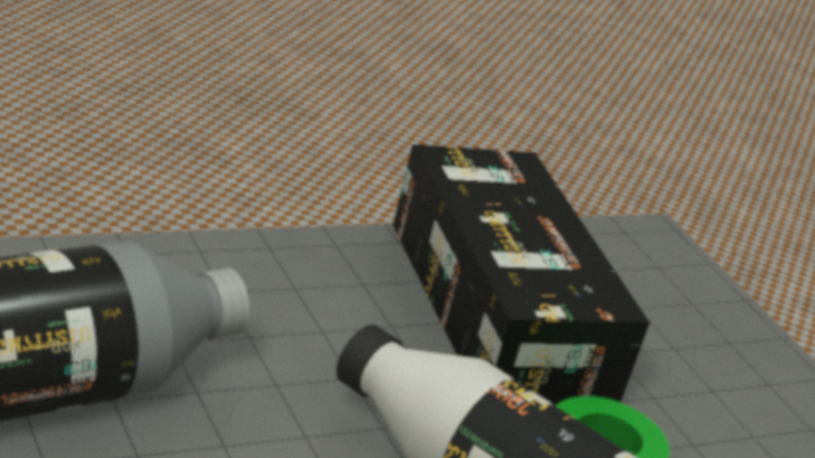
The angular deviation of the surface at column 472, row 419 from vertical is 46°.
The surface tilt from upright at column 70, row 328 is 37°.
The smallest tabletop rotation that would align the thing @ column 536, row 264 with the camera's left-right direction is 74°.
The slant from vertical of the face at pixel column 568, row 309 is 90°.
